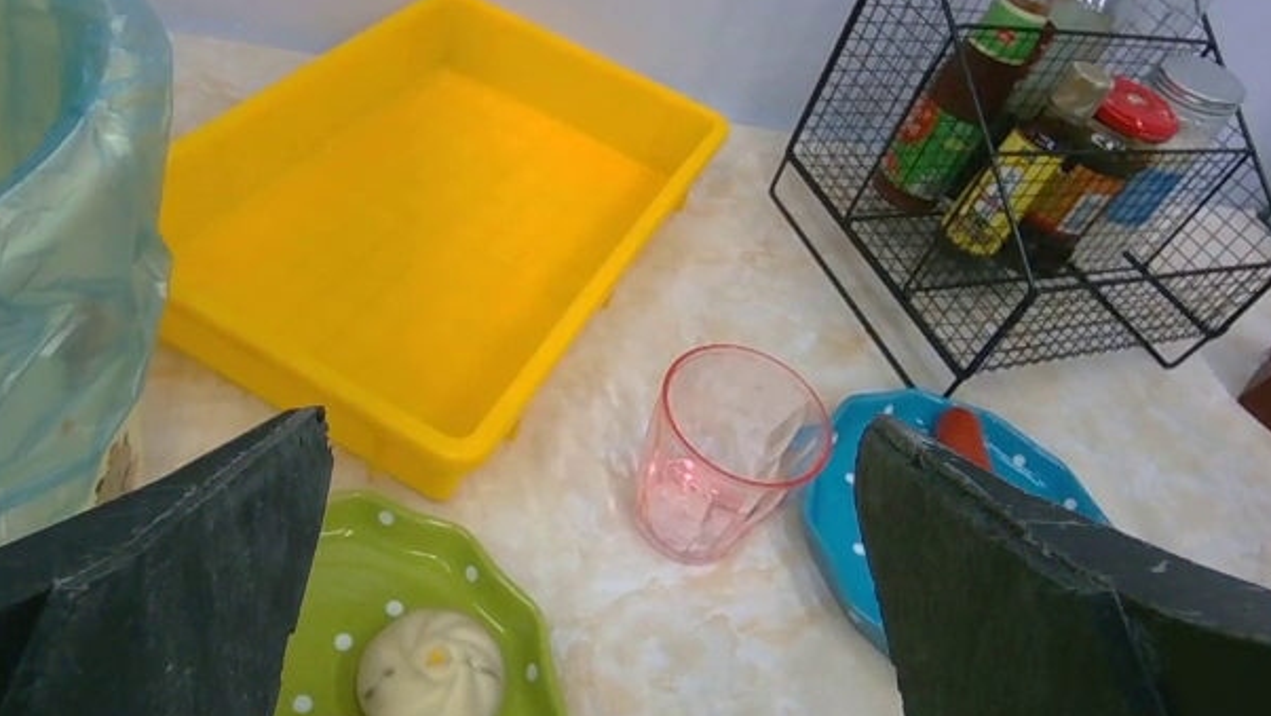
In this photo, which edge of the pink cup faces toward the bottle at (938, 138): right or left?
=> right
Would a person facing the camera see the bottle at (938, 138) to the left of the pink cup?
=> yes
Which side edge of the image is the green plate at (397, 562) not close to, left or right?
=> right
